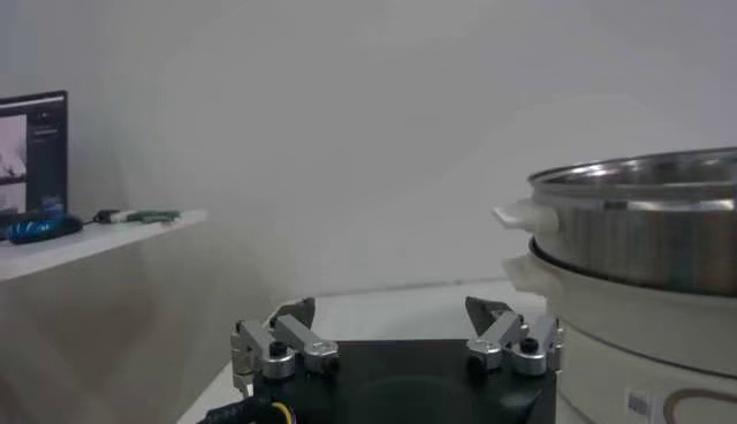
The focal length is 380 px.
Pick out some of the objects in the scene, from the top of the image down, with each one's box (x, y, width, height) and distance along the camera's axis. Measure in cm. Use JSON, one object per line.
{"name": "black computer monitor", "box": [0, 91, 68, 123], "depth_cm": 67.3}
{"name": "white electric steamer pot", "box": [494, 149, 243, 275], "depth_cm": 26.5}
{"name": "blue computer mouse", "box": [6, 214, 77, 30], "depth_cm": 48.4}

